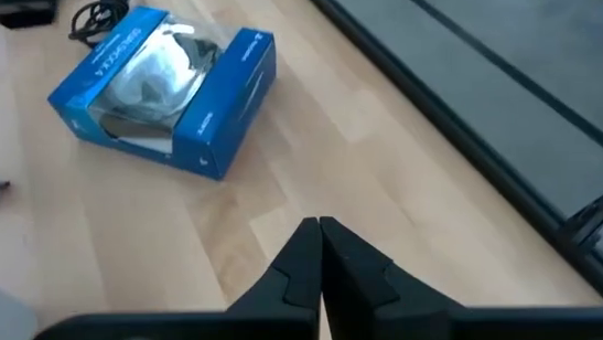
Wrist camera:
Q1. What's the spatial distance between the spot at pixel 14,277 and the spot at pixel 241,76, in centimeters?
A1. 28.6cm

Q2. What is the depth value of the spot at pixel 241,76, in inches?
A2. 14.7in

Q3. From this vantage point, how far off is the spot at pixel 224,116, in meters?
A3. 0.343m

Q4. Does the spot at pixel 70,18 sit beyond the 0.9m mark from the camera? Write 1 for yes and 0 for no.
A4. 0

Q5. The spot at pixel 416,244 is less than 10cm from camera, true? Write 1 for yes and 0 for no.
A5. 0

